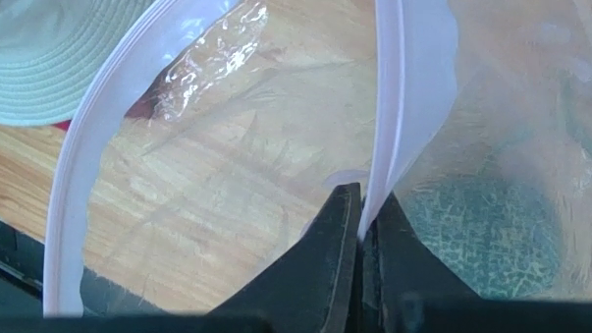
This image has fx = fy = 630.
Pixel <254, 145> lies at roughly 47.1 cm from the camera.
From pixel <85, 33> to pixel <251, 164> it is 14.4 cm.
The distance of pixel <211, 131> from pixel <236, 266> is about 10.1 cm.
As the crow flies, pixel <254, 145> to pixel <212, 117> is 3.9 cm.
